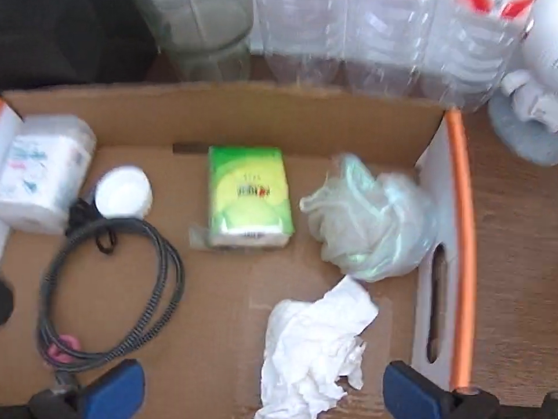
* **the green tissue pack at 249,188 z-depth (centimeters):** 27.2
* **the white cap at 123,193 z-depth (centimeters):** 29.2
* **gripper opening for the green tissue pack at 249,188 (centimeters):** 5.1
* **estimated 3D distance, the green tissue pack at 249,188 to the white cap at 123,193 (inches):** 3.6
